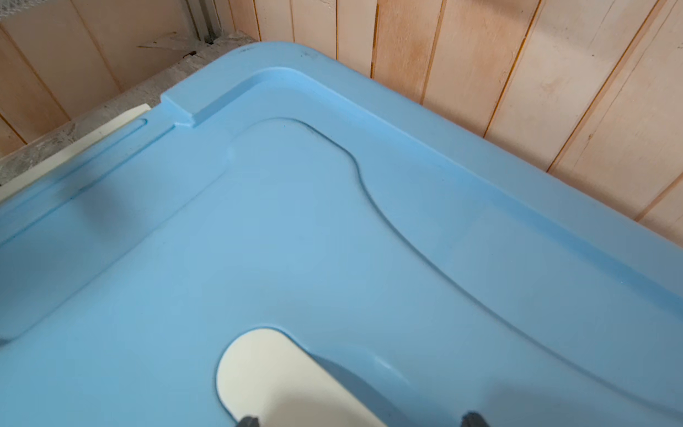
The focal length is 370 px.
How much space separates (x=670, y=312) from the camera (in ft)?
0.377

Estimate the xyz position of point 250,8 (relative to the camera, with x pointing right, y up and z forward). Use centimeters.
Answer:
(-11.4, 24.4, 48.5)

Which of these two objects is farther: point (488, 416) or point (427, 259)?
point (427, 259)

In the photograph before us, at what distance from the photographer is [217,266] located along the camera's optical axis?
0.126 metres

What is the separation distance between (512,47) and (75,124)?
455mm

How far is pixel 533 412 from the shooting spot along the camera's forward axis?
100mm

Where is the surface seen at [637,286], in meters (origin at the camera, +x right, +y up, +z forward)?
(0.100, -0.023, 0.119)

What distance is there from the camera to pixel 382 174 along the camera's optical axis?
0.493 ft

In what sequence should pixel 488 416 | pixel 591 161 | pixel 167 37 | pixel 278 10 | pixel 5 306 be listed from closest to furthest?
pixel 488 416
pixel 5 306
pixel 591 161
pixel 278 10
pixel 167 37

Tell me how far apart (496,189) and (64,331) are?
151 millimetres

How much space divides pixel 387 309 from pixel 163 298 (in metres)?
0.071

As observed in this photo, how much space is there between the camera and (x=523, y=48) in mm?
284

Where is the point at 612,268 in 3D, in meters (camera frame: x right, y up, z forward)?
(0.094, -0.018, 0.123)

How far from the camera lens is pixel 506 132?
0.334m

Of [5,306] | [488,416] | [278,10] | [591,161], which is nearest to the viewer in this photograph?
[488,416]

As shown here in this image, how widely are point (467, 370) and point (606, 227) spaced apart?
74 mm

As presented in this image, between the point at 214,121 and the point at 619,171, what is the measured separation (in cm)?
29.9

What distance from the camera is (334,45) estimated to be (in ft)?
1.381

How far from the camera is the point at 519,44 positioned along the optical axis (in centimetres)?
28.5

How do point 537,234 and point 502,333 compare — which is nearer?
point 502,333

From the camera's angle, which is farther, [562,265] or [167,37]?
[167,37]

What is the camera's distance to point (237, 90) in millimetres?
176

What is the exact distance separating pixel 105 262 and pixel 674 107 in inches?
13.04
